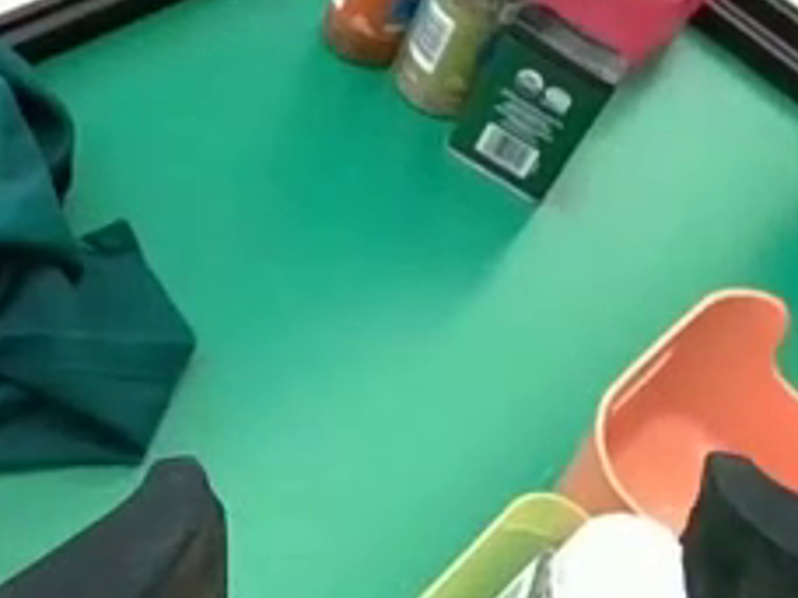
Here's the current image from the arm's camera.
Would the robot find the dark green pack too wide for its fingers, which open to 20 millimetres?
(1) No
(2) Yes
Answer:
(2) Yes
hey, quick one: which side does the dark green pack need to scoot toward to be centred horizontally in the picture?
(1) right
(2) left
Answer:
(2) left
